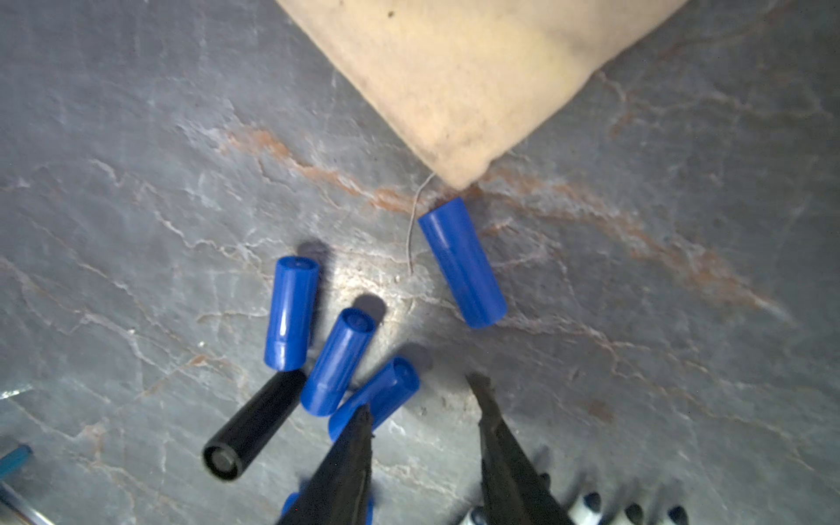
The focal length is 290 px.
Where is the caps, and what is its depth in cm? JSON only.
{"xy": [335, 359], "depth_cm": 9.5}
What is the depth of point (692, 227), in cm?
8.0
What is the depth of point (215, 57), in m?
0.093
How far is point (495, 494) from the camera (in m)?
0.064
